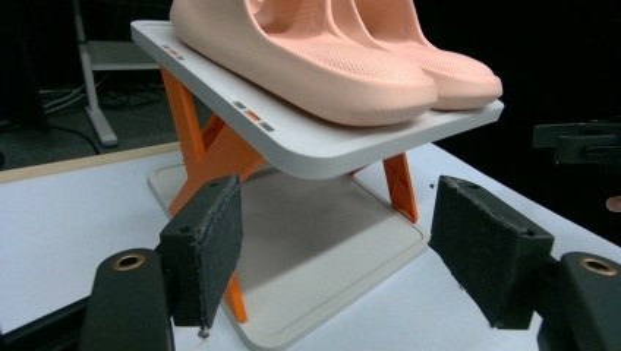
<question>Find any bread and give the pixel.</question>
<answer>I can't tell, because I don't see any bread.</answer>
